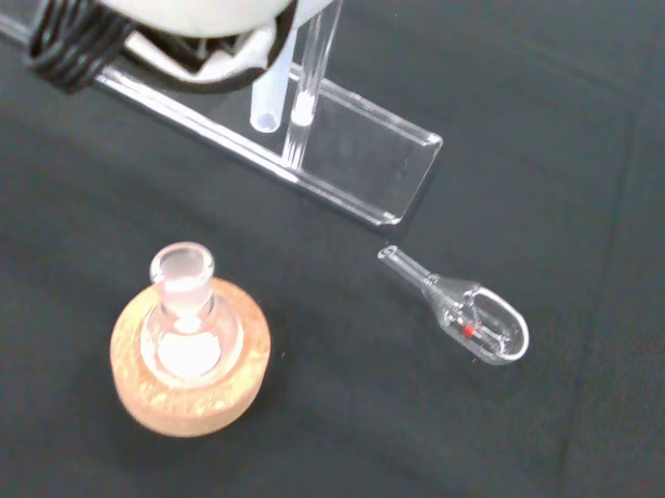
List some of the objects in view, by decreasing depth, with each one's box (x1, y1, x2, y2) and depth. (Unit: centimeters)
clear acrylic rack: [0, 0, 443, 227]; 46.1 cm
clear glass bulb: [378, 246, 529, 364]; 39.4 cm
clear glass bulb: [140, 242, 243, 388]; 30.6 cm
round wooden stand: [110, 278, 270, 437]; 30.0 cm

